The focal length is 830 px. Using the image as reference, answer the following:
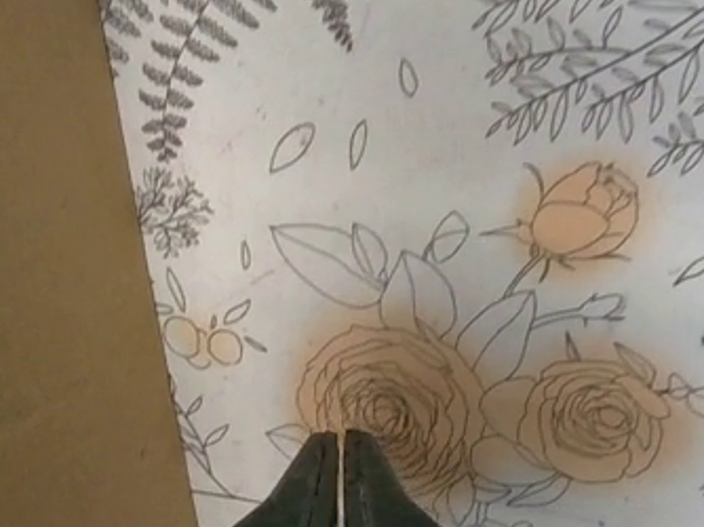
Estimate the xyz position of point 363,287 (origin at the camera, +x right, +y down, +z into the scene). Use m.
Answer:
(0.002, 0.005, 0.164)

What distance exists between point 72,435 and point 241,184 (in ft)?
0.191

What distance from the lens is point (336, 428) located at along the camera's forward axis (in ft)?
0.572

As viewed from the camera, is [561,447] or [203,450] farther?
[203,450]

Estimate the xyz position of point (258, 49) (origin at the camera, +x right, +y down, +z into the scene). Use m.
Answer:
(-0.018, -0.040, 0.159)

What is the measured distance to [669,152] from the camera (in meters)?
0.141

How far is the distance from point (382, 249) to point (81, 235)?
5.7cm

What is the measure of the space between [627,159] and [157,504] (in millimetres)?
119

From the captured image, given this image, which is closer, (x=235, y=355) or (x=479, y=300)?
(x=479, y=300)

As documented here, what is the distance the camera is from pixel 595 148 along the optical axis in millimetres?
144

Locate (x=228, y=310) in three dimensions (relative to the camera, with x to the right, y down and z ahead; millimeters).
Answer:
(-26, 10, 176)

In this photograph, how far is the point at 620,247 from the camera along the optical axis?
0.147 metres

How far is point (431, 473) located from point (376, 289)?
4.1 cm

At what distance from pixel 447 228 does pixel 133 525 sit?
8.8 centimetres

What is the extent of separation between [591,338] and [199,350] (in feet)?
0.271

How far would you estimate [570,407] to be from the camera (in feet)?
0.515

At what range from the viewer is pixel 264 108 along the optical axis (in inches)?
6.37

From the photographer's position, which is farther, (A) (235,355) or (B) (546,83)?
(A) (235,355)

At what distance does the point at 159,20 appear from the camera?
164 mm

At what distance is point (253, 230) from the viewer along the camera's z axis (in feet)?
0.554

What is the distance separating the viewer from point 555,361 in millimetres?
156
